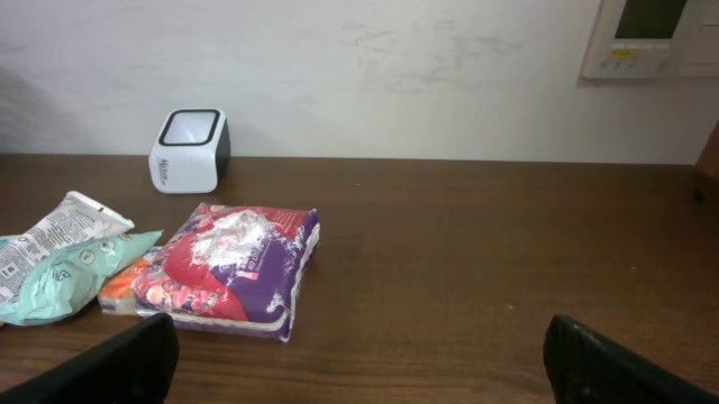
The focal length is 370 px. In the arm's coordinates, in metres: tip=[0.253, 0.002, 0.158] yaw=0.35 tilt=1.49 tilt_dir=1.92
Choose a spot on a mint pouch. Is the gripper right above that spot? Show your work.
Mint pouch: pixel (63, 282)
Going straight down, the gripper lands: below the image
Error right in the image: about -0.237 m
Error up in the image: about 0.153 m
Image right, in the arm's axes = (cos(yaw), sin(yaw)) = (cos(0.35), sin(0.35)) = (0.939, 0.343)
Image up, in the arm's axes = (-sin(yaw), cos(yaw)) = (-0.343, 0.939)
Move = error right * image right + error up * image up = -0.237 * (0.939, 0.343) + 0.153 * (-0.343, 0.939) = (-0.275, 0.062) m
Goal = tip + move = (0.253, 0.002) + (-0.275, 0.062) = (-0.022, 0.064) m
Length of the move = sqrt((-0.275)^2 + 0.062^2) = 0.282 m
Lined up (within 0.02 m)? 0.282 >= 0.02, so no
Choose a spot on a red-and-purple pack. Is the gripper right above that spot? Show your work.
Red-and-purple pack: pixel (220, 278)
Going straight down, the gripper lands: below the image
Error right in the image: about -0.104 m
Error up in the image: about 0.144 m
Image right, in the arm's axes = (cos(yaw), sin(yaw)) = (cos(0.35), sin(0.35)) = (0.939, 0.343)
Image up, in the arm's axes = (-sin(yaw), cos(yaw)) = (-0.343, 0.939)
Move = error right * image right + error up * image up = -0.104 * (0.939, 0.343) + 0.144 * (-0.343, 0.939) = (-0.147, 0.100) m
Goal = tip + move = (0.253, 0.002) + (-0.147, 0.100) = (0.106, 0.102) m
Length of the move = sqrt((-0.147)^2 + 0.100^2) = 0.178 m
Lined up (within 0.02 m)? 0.178 >= 0.02, so no
